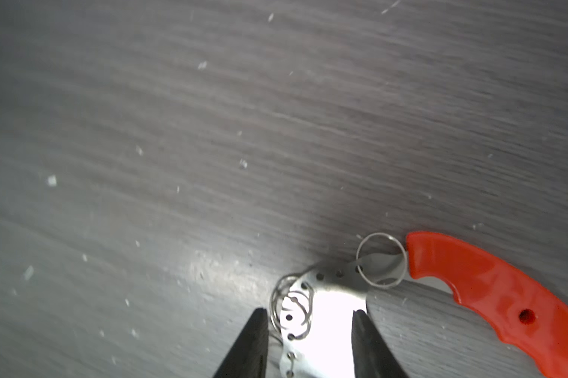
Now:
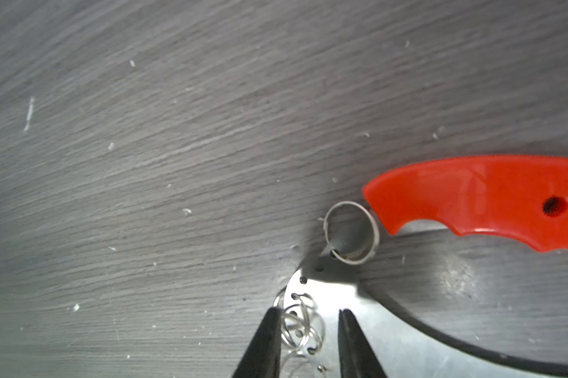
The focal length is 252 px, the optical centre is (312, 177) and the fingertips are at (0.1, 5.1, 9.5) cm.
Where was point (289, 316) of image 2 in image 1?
[289, 299]
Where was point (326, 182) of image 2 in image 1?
[379, 211]
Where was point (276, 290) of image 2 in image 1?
[286, 272]
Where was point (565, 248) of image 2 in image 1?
[517, 347]
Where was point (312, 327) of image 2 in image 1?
[309, 319]
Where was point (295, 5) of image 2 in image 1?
[431, 76]
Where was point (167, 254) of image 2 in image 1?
[198, 188]
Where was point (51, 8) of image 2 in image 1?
out of view
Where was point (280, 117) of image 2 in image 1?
[373, 143]
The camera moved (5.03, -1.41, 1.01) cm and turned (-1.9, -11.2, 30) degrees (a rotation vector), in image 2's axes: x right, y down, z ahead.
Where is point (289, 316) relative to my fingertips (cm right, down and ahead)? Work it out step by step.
Same point in image 1: (289, 299)
Lens distortion: small
With the camera's turn undone = (289, 299) rotated by (1.9, 11.2, -30) degrees = (399, 275)
Parallax in x = 399 - 289 = 110 px
Pixels from centre = 399 - 312 = 87 px
Depth = (focal length · move right - pixels from centre · move ahead) / parallax = (252 · 5.03 - 87 · 1.01) / 110 = (1267.56 - 87.87) / 110 = 1179.69 / 110 = 10.7 cm
Right of the camera ≈ -1.0 cm
Down from the camera ≈ 5.5 cm
Offset = (right, down, depth) - fingertips = (-1.0, 5.5, 10.7) - (0.1, 5.1, 9.5) = (-1.1, 0.4, 1.2) cm
Would the fingertips close on that exact spot? maybe
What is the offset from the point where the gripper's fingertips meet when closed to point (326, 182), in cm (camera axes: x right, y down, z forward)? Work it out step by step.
Same point in image 1: (379, 211)
Lens distortion: small
With the camera's turn undone = (379, 211) rotated by (1.9, 11.2, -30) degrees = (440, 151)
Parallax in x = 440 - 326 = 114 px
Pixels from centre = 440 - 312 = 128 px
Depth = (focal length · move right - pixels from centre · move ahead) / parallax = (252 · 5.03 - 128 · 1.01) / 114 = (1267.56 - 129.28) / 114 = 1138.28 / 114 = 10.0 cm
Right of the camera = (x - centre x) · depth / focal length = (326 - 312) · 10.0 / 252 = 0.6 cm
Down from the camera = (y - centre y) · depth / focal length = (182 - 177) · 10.0 / 252 = 0.2 cm
Offset = (right, down, depth) - fingertips = (0.6, 0.2, 10.0) - (0.1, 5.1, 9.5) = (0.5, -4.9, 0.5) cm
Would the fingertips close on that exact spot? no
